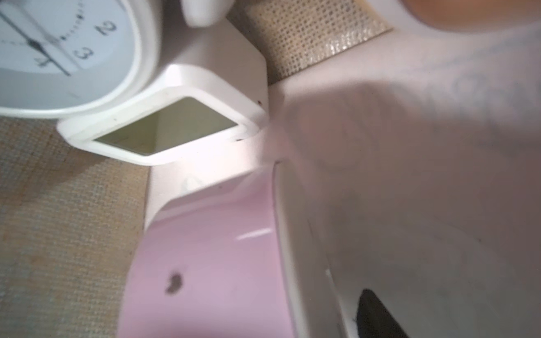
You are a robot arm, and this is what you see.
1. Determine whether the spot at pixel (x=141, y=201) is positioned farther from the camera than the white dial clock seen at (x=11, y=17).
Yes.
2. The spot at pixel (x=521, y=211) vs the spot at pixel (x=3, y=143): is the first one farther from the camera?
No.
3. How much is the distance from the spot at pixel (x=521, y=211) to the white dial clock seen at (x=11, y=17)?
15.0 centimeters.
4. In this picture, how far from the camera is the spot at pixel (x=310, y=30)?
11.2 centimeters.
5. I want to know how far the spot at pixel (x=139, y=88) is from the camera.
8.4 centimeters.
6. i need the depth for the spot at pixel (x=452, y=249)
9.5 centimeters.
